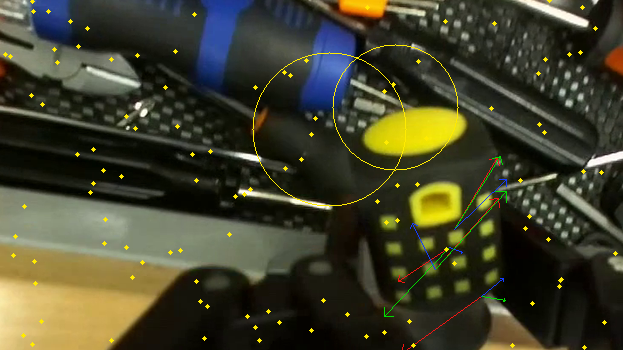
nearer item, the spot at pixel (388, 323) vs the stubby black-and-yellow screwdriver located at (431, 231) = spot at pixel (388, 323)
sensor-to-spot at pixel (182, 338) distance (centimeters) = 10.1
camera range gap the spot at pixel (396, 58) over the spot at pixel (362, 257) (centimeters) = 11.4
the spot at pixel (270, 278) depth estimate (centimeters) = 12.1
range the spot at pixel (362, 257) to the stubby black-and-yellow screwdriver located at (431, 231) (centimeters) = 2.0
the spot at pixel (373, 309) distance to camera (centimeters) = 10.2
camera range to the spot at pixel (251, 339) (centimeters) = 10.5
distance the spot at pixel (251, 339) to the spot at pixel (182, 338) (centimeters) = 1.2
